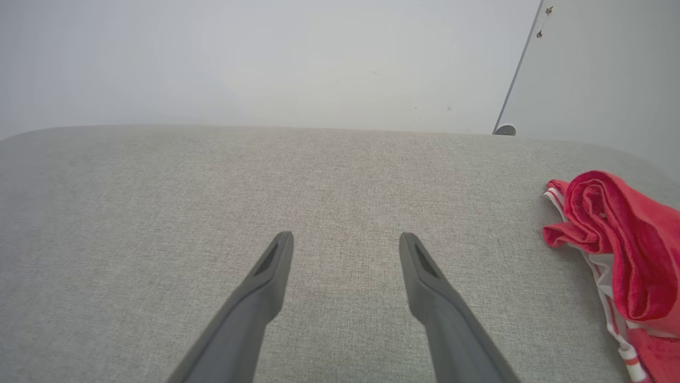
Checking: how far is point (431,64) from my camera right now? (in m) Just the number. 0.488
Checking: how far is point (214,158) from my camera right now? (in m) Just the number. 0.326
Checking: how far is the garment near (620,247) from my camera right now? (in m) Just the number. 0.167
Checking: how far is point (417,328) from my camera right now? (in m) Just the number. 0.174
